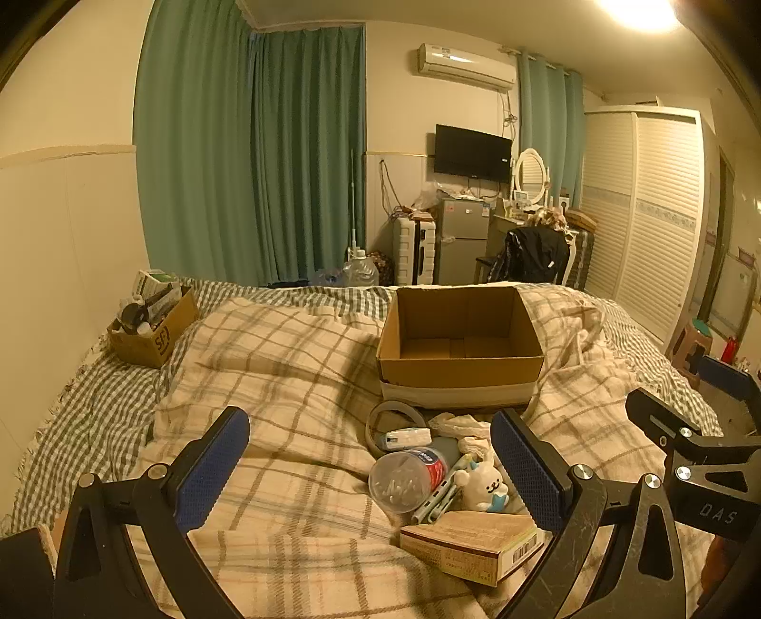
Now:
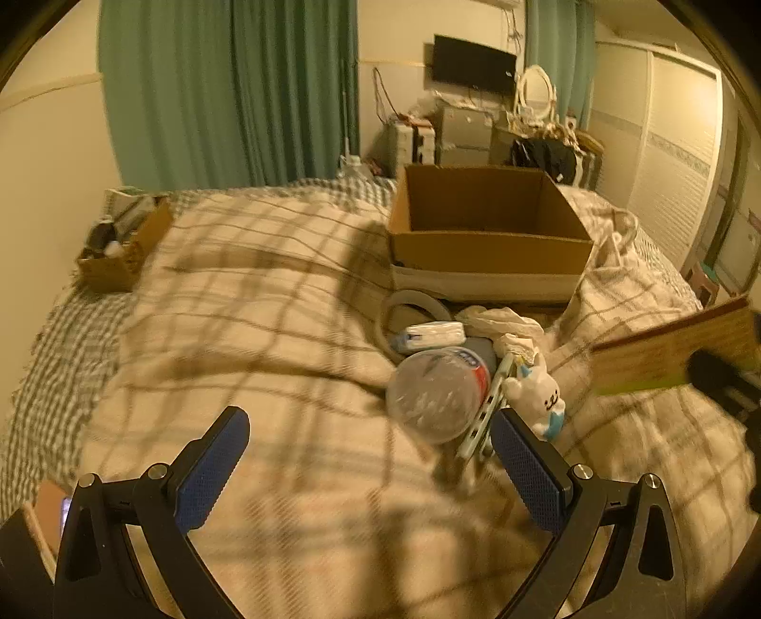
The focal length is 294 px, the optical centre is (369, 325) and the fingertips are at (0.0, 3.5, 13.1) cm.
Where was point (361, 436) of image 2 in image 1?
[349, 505]
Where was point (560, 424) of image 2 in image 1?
[503, 503]
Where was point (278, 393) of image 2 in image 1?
[293, 474]
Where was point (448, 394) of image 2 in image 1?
[409, 481]
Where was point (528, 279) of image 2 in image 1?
[490, 390]
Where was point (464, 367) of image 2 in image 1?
[421, 464]
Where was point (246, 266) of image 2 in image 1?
[266, 373]
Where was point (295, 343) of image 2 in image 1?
[305, 440]
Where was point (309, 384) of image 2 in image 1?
[315, 470]
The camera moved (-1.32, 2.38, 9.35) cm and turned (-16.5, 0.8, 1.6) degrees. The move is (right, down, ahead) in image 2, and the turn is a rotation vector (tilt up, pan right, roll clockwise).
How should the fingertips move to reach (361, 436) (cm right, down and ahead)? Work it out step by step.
Same point in image 1: (349, 505)
Lens distortion: too large to triangulate
Depth ≈ 16.7 cm
Right of the camera ≈ -0.4 cm
Down from the camera ≈ 6.6 cm
Offset = (right, down, depth) − fingertips = (-0.4, 6.6, 16.7) − (0.0, 3.5, 13.1) = (-0.4, 3.1, 3.6) cm
Between the fingers? no
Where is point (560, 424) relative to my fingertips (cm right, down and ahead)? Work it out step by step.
Same point in image 1: (503, 503)
Lens distortion: too large to triangulate
Depth ≈ 18.1 cm
Right of the camera ≈ 14.7 cm
Down from the camera ≈ 7.6 cm
Offset = (right, down, depth) − fingertips = (14.7, 7.6, 18.1) − (0.0, 3.5, 13.1) = (14.7, 4.1, 5.0) cm
Between the fingers? no
